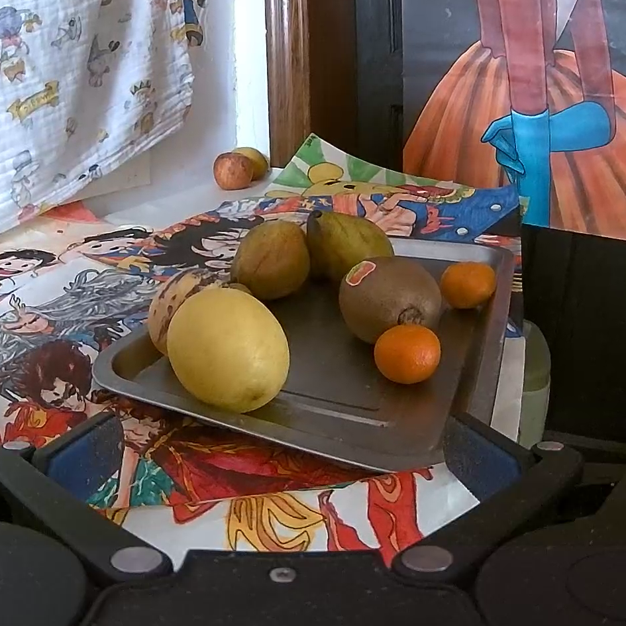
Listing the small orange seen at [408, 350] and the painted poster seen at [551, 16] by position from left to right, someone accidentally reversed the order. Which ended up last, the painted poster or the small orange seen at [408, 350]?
the small orange

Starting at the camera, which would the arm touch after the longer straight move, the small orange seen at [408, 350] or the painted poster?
the painted poster

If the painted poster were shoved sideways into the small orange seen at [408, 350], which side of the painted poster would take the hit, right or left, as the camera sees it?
left

